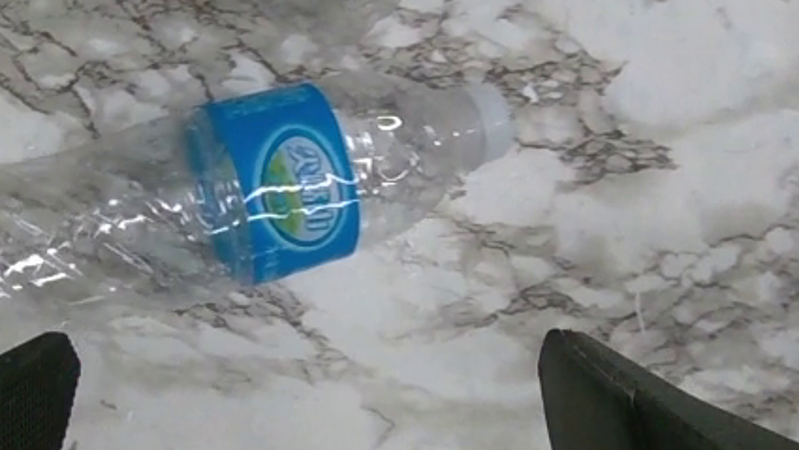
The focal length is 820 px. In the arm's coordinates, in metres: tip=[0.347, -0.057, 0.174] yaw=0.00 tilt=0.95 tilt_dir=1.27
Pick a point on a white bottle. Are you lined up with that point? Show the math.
White bottle: at (235, 192)
Going straight down, the gripper lands at: (149, 301)
Error right in the image ≈ 0.017 m
Error up in the image ≈ 0.036 m
Image right, in the arm's axes = (cos(yaw), sin(yaw)) = (cos(0.00), sin(0.00)) = (1.000, 0.000)
Image up, in the arm's axes = (-sin(yaw), cos(yaw)) = (0.000, 1.000)
Move = error right × image right + error up × image up = 0.017 × (1.000, 0.000) + 0.036 × (0.000, 1.000) = (0.017, 0.036) m
Target = tip + move = (0.347, -0.057) + (0.017, 0.036) = (0.364, -0.021) m
Length of the move = √(0.017² + 0.036²) = 0.040 m
Lined up (within 0.02 m)? 0.040 ≥ 0.02, so no
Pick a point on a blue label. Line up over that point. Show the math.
Blue label: at (264, 136)
Going straight down, the gripper lands at: (149, 301)
Error right in the image ≈ 0.026 m
Error up in the image ≈ 0.054 m
Image right, in the arm's axes = (cos(yaw), sin(yaw)) = (cos(0.00), sin(0.00)) = (1.000, 0.000)
Image up, in the arm's axes = (-sin(yaw), cos(yaw)) = (0.000, 1.000)
Move = error right × image right + error up × image up = 0.026 × (1.000, 0.000) + 0.054 × (0.000, 1.000) = (0.026, 0.054) m
Target = tip + move = (0.347, -0.057) + (0.026, 0.054) = (0.373, -0.003) m
Length of the move = √(0.026² + 0.054²) = 0.060 m
Already lined up (within 0.02 m)? 0.060 ≥ 0.02, so no
